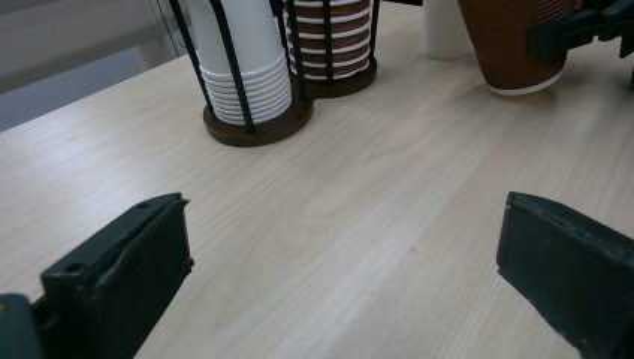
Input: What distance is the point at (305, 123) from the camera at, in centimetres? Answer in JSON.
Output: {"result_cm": 30.3}
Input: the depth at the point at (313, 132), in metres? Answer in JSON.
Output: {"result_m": 0.294}
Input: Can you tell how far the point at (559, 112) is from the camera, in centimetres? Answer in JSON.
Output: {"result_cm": 28.7}
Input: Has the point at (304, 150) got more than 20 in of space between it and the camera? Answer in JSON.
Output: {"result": false}
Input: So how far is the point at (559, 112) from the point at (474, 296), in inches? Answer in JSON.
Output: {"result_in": 8.4}
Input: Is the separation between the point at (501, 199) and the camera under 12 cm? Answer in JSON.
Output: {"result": false}
